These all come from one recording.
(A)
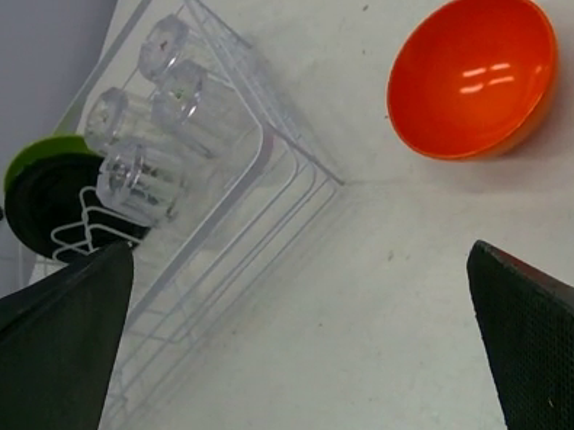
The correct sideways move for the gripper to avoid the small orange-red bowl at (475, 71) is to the left.
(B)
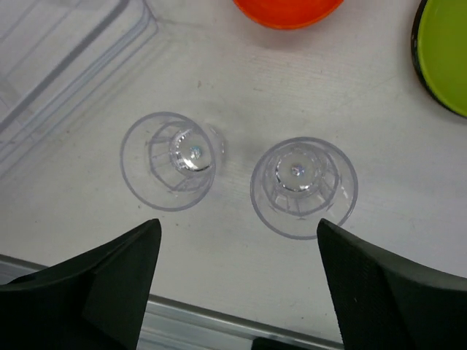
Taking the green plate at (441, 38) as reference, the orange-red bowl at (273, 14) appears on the left side in the photo.
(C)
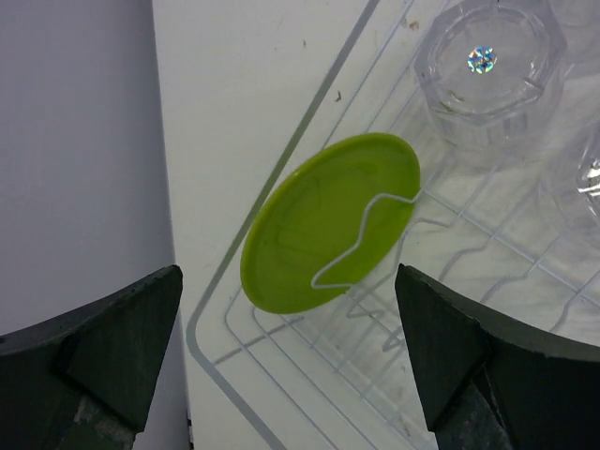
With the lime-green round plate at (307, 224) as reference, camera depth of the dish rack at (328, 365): farther.
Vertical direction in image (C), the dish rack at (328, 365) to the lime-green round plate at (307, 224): up.
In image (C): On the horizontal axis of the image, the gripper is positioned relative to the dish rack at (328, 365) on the left.
